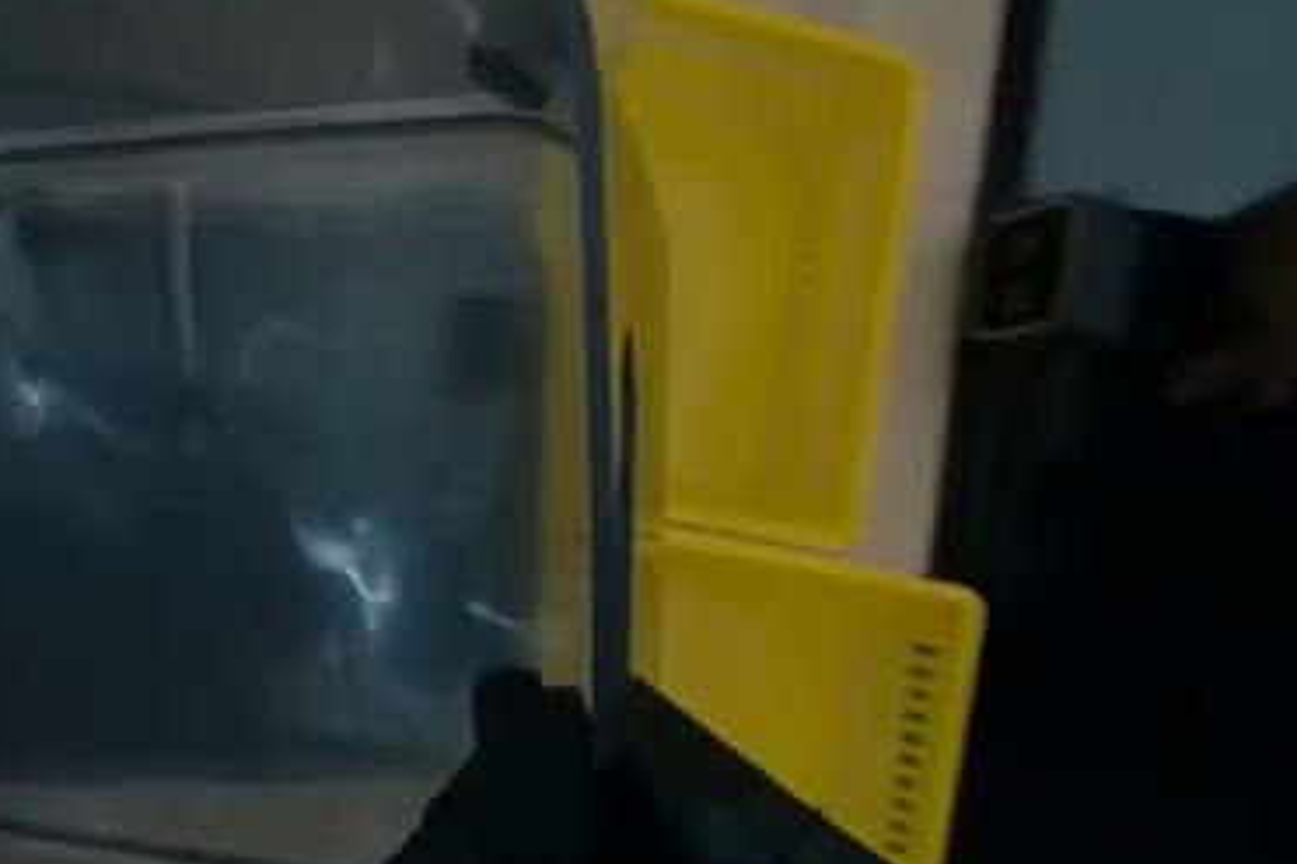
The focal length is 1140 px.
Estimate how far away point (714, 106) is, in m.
0.39
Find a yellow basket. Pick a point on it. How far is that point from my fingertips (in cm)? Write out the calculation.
Where the fingertips would meet: pixel (598, 739), depth ≈ 11.0 cm
Yellow basket: pixel (770, 106), depth ≈ 38.5 cm
Forward = object depth - fingertip depth = 38.5 - 11.0 = 27.5 cm
Right of the fingertips ≈ 8.4 cm
Down from the fingertips ≈ -16.7 cm
Total distance = √(forward² + right² + down²) = √(27.5² + 8.4² + (-16.7)²) = 33.3 cm
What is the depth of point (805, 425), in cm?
38.9
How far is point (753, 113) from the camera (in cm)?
38.8
